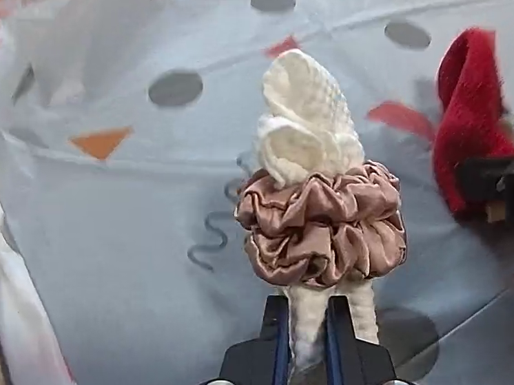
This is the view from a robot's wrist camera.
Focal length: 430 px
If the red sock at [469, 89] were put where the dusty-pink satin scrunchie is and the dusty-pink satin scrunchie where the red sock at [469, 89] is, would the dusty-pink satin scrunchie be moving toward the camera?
no
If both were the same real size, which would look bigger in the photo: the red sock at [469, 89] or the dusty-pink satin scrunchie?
the dusty-pink satin scrunchie
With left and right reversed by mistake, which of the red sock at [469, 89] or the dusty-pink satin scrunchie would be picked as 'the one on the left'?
the red sock
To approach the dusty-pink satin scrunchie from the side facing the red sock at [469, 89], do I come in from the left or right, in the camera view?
right
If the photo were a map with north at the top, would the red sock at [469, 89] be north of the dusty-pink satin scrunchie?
yes
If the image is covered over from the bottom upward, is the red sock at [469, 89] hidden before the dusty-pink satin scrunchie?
no
